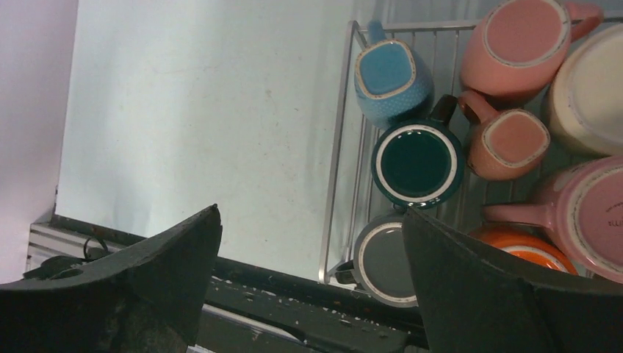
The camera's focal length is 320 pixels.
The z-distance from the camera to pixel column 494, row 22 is 0.245 meters.
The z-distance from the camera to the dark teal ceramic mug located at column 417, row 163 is 0.281 meters.
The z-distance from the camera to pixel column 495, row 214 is 0.279 meters.
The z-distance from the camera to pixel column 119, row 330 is 0.071 meters.
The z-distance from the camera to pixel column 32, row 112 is 0.685 meters.
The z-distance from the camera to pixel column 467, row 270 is 0.086 meters.
